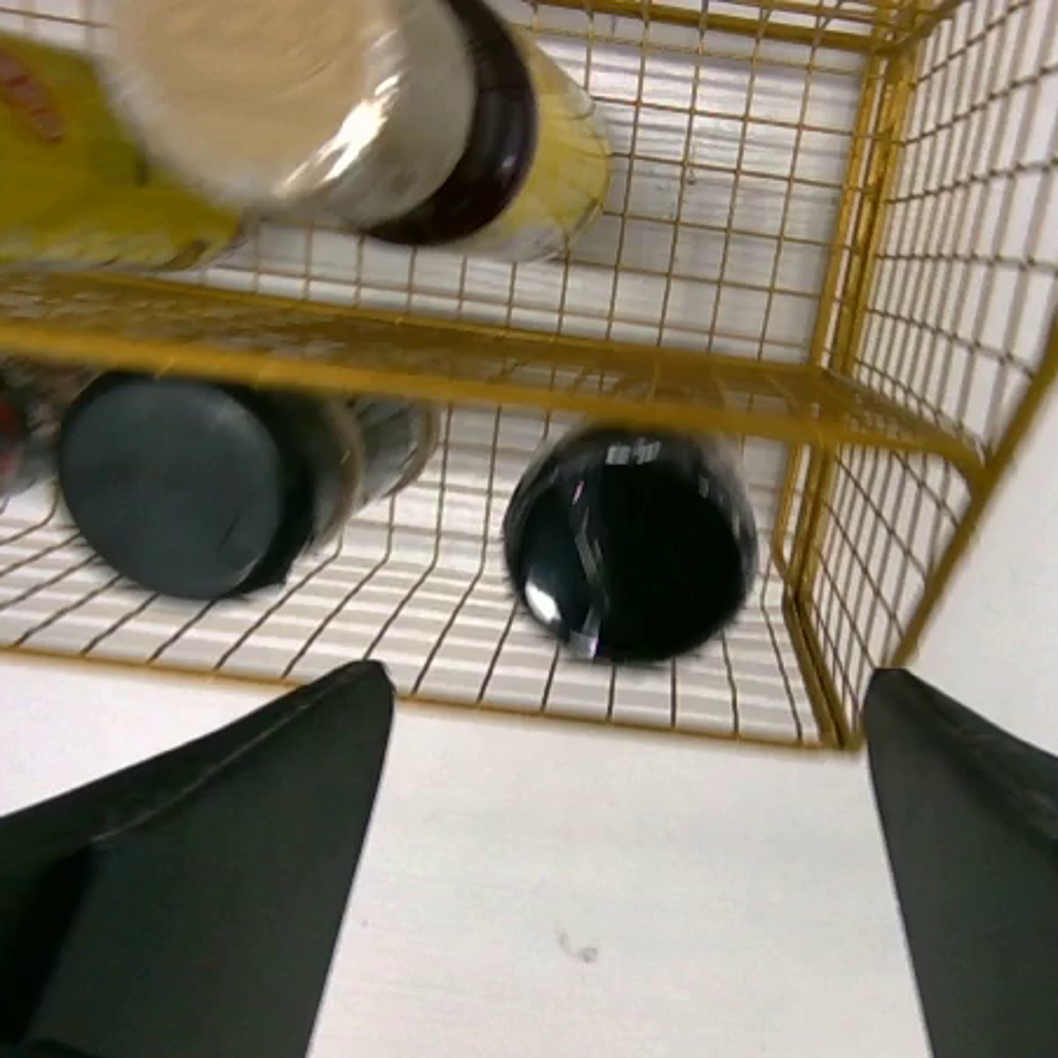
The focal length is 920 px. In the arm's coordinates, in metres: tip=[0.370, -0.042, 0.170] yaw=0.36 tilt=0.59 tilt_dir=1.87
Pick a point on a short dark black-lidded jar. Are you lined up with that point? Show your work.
Short dark black-lidded jar: pixel (632, 552)
Spot straight below the gripper: (627, 681)
Offset right in the image ≈ 0.000 m
Offset up in the image ≈ 0.021 m
Image right, in the arm's axes = (cos(yaw), sin(yaw)) = (cos(0.36), sin(0.36)) = (0.936, 0.352)
Image up, in the arm's axes = (-sin(yaw), cos(yaw)) = (-0.352, 0.936)
Move = offset right × image right + offset up × image up = 0.000 × (0.936, 0.352) + 0.021 × (-0.352, 0.936) = (-0.007, 0.020) m
Target = tip + move = (0.370, -0.042) + (-0.007, 0.020) = (0.363, -0.022) m
Length of the move = √((-0.007)² + 0.020²) = 0.021 m
Lined up (within 0.02 m)? 0.021 ≥ 0.02, so no
